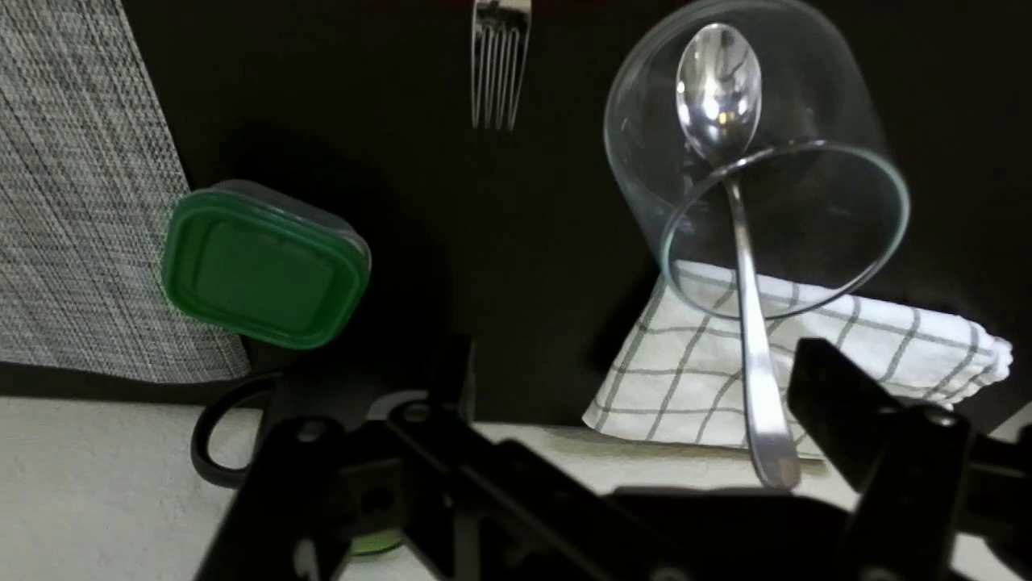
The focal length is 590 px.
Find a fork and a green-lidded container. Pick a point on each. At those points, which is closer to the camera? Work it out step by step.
Fork: at (500, 41), depth ≈ 24.2 cm
Green-lidded container: at (267, 265), depth ≈ 28.7 cm
Compare the depths: 24.2 < 28.7
Closer to the camera: fork
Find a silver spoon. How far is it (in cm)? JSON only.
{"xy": [718, 69], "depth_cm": 22.6}
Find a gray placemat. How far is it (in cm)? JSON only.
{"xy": [91, 172], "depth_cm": 28.9}
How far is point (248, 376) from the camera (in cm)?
36.7
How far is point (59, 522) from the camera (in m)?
0.375
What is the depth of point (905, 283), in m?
0.342
